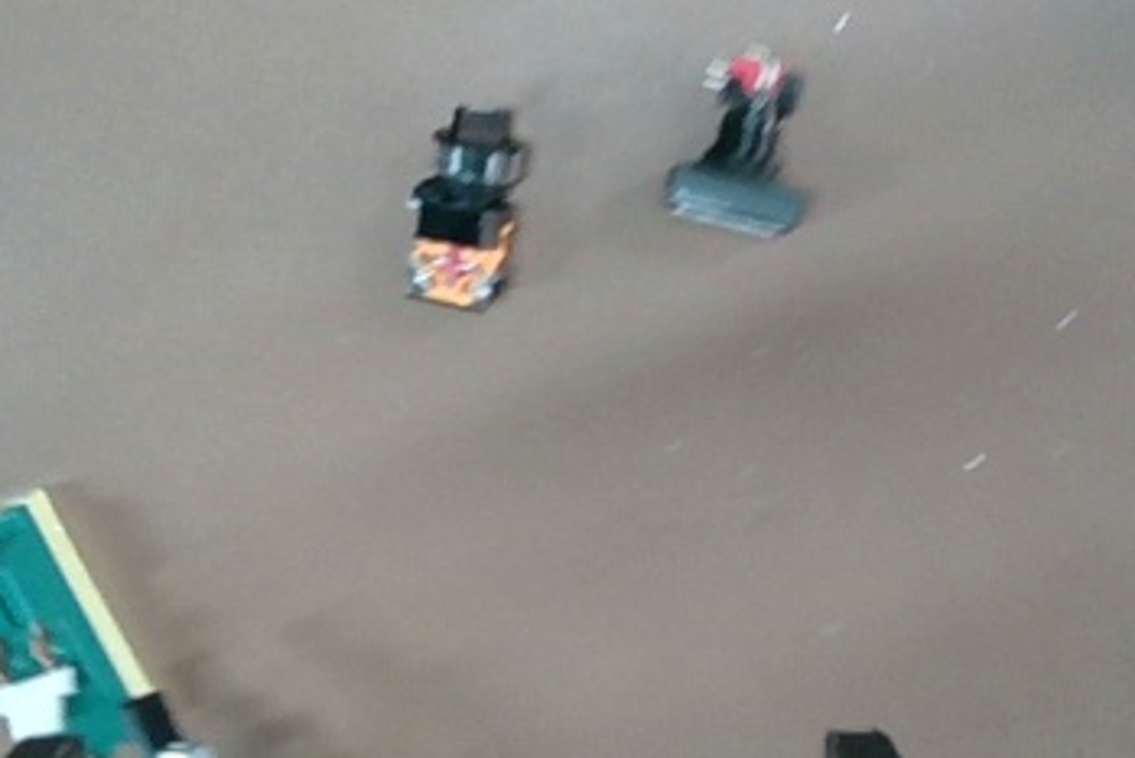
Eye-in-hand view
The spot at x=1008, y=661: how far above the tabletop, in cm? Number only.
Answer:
0
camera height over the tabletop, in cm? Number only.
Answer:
50
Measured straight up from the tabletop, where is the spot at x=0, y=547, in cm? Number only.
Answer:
4
